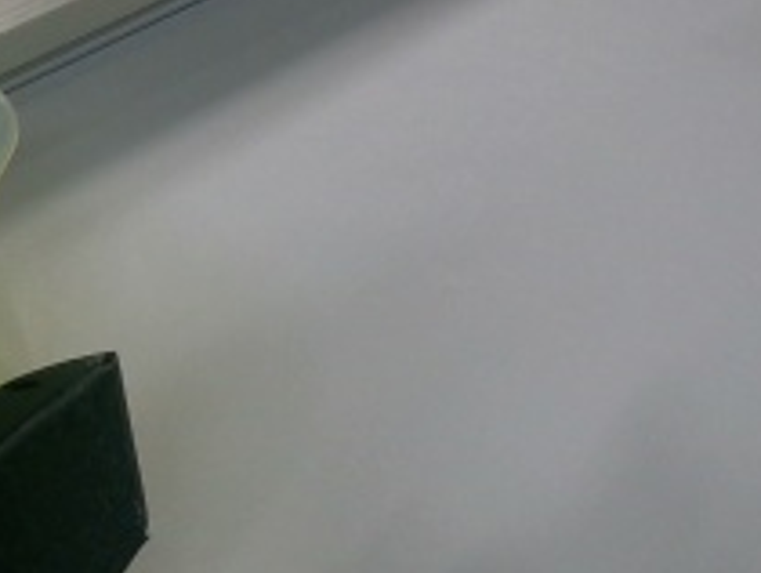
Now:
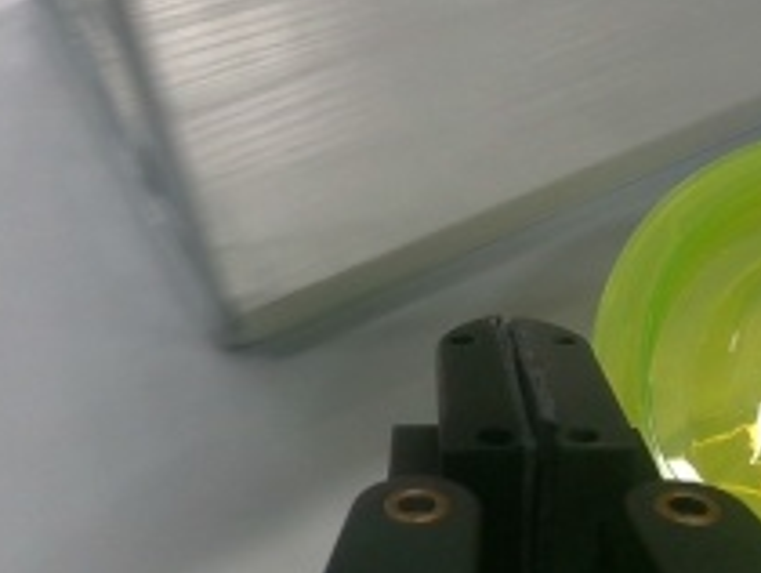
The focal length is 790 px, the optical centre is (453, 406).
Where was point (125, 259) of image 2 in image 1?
out of view
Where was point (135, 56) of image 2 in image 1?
out of view
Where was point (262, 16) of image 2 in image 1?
out of view
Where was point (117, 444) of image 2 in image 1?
out of view
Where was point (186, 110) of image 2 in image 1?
out of view
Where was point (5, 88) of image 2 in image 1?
out of view
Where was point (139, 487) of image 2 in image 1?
out of view
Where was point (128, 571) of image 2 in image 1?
out of view
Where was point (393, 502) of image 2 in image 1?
on the gripper
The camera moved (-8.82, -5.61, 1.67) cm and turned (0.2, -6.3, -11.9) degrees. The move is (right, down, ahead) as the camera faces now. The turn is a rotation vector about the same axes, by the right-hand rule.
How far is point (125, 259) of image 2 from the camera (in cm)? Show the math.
Same point in image 1: out of view, so can't triangulate
Estimated depth ≈ 18.7 cm
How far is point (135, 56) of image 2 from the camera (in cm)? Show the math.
Same point in image 1: out of view, so can't triangulate
Estimated depth ≈ 20.1 cm
